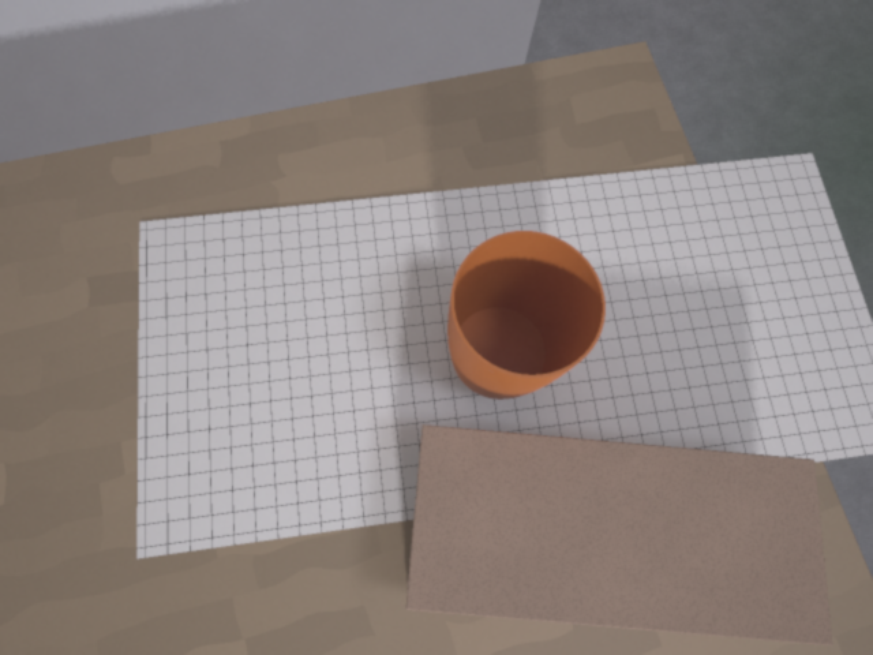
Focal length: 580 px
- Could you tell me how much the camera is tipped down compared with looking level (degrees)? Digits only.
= 74
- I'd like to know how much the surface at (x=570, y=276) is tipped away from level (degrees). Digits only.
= 89
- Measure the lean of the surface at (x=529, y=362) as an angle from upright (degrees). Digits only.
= 90
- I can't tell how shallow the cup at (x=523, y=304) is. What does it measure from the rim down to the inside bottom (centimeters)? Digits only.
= 12.4
